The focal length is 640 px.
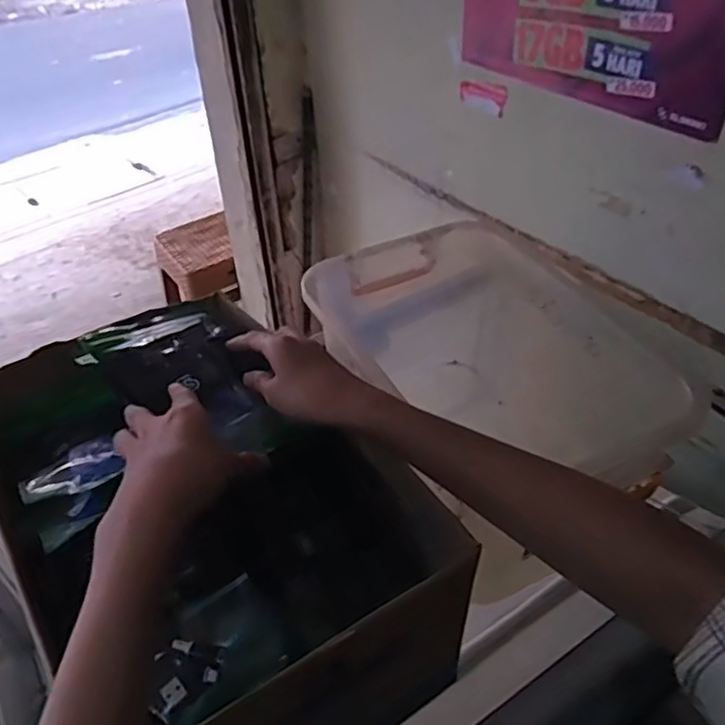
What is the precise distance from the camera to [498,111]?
92.7cm

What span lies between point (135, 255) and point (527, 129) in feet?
6.665

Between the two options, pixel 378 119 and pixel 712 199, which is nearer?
pixel 712 199

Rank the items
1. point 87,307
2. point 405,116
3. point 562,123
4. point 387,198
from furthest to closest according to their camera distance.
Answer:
point 87,307 > point 387,198 > point 405,116 > point 562,123

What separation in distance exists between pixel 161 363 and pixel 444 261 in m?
0.342

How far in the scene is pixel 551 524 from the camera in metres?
0.364

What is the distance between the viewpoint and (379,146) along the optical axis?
119.6cm

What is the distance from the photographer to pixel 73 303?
238.8 cm

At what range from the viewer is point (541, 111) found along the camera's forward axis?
874 mm

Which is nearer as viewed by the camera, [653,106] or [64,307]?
[653,106]

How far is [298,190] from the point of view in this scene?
55.79 inches

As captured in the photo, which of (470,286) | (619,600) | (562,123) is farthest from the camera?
(562,123)

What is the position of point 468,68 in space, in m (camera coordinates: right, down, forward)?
(0.152, -0.421, 0.935)

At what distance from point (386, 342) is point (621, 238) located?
0.346 meters

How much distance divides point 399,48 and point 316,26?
234 mm

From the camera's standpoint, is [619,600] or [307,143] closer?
[619,600]

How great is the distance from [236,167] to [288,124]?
0.149m

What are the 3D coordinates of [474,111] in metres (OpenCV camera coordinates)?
(0.165, -0.371, 0.963)

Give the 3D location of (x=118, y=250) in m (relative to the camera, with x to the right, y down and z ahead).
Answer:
(-0.996, -0.455, 2.617)

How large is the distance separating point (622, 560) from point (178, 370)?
32.3 centimetres

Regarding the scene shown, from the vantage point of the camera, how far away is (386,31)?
103.9 centimetres

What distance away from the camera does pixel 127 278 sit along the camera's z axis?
247.8 centimetres

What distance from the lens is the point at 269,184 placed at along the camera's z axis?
1.383 m
